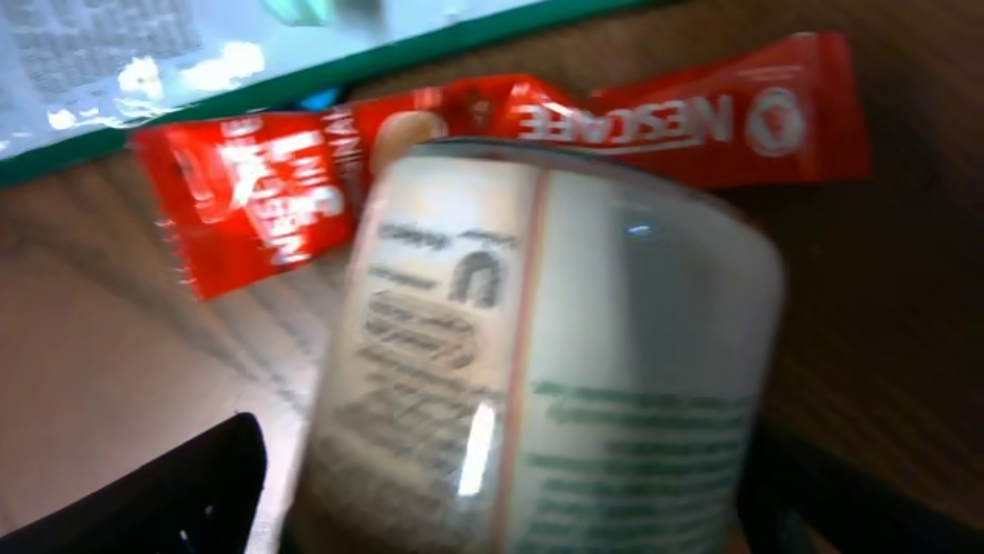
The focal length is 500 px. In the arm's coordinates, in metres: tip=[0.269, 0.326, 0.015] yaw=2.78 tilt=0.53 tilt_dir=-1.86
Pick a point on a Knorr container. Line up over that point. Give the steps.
Knorr container: at (545, 370)
Spot straight below the gripper: (486, 458)
Error right in the image ≈ 0.008 m
Error up in the image ≈ 0.020 m
Image right, in the arm's axes = (cos(yaw), sin(yaw)) = (cos(2.78), sin(2.78)) = (-0.935, 0.354)
Image up, in the arm's axes = (-sin(yaw), cos(yaw)) = (-0.354, -0.935)
Move = error right × image right + error up × image up = 0.008 × (-0.935, 0.354) + 0.020 × (-0.354, -0.935) = (-0.015, -0.016) m
Goal = tip + move = (0.269, 0.326) + (-0.015, -0.016) = (0.254, 0.310) m
Distance to move = √((-0.015)² + (-0.016)²) = 0.022 m
Already lined up (within 0.02 m)? 0.022 ≥ 0.02, so no
